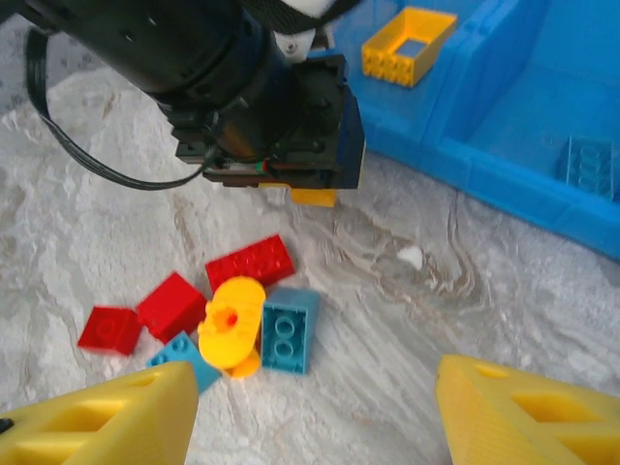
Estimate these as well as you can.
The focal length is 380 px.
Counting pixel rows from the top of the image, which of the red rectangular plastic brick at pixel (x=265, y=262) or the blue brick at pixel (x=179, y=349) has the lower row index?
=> the red rectangular plastic brick
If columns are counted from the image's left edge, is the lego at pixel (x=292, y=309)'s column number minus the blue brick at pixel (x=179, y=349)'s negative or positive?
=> positive
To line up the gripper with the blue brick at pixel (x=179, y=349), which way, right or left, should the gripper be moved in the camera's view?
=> left
